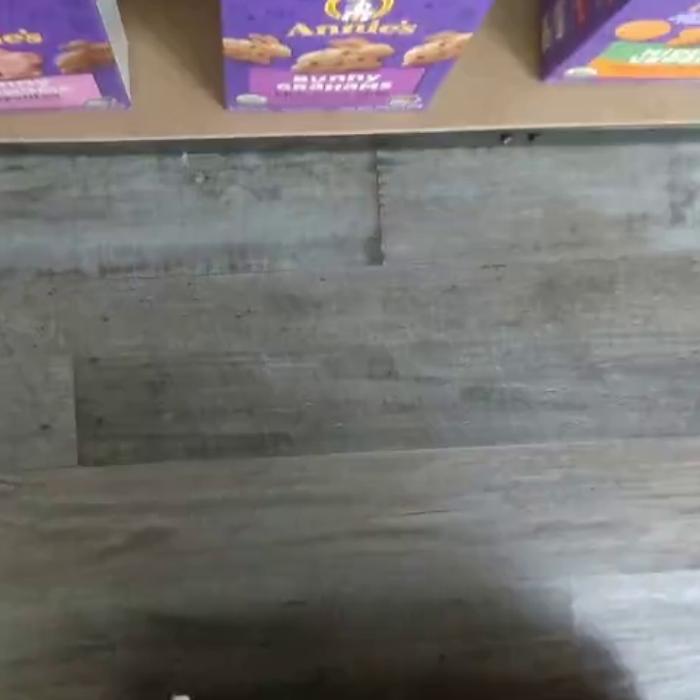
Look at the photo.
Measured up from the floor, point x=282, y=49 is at 19 centimetres.
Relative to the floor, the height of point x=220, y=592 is 0 centimetres.
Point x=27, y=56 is 19 centimetres above the floor.
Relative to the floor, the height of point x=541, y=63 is 7 centimetres.
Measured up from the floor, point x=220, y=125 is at 7 centimetres.
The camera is 67 centimetres above the floor.
